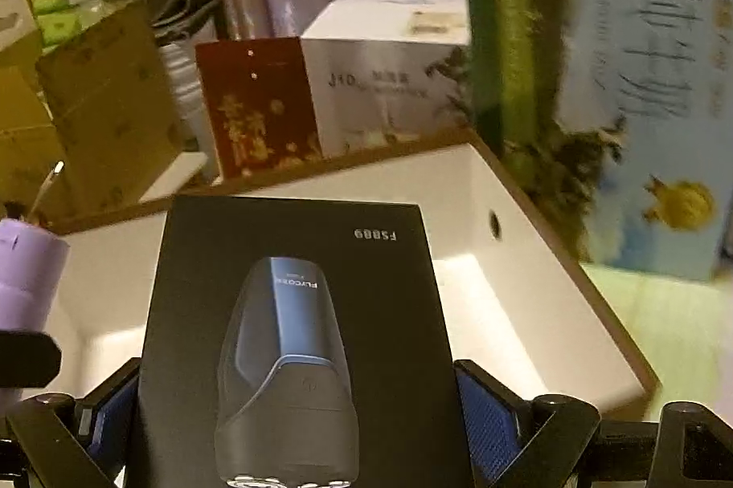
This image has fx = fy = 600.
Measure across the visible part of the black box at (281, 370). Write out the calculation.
True size: about 6.8 cm
Endpoints: (140, 371), (451, 370)
Apparent size = sqrt((451 - 140)^2 + (371 - 370)^2) = 311 px
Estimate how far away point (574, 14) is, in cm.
33.5
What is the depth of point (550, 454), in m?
0.075
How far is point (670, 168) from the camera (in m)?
0.362
